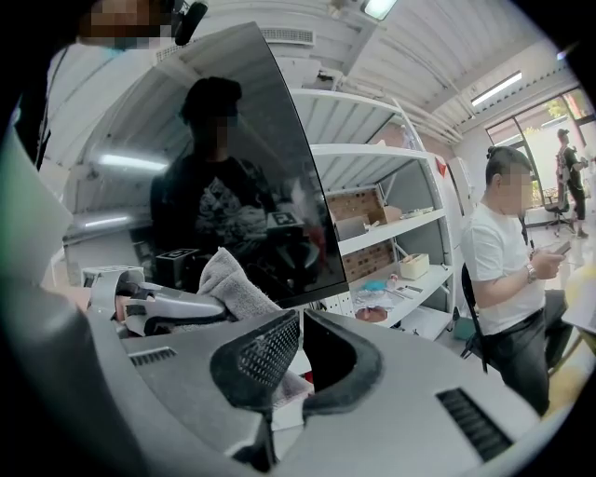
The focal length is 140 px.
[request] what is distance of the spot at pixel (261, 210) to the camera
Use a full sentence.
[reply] Measured from the camera, the spot at pixel (261, 210) is 6.1 inches away.
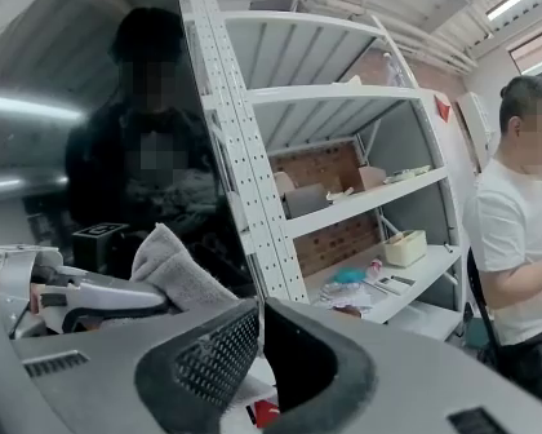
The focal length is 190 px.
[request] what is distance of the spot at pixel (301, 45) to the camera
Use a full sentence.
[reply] Measured from the camera, the spot at pixel (301, 45) is 32.8 inches away.
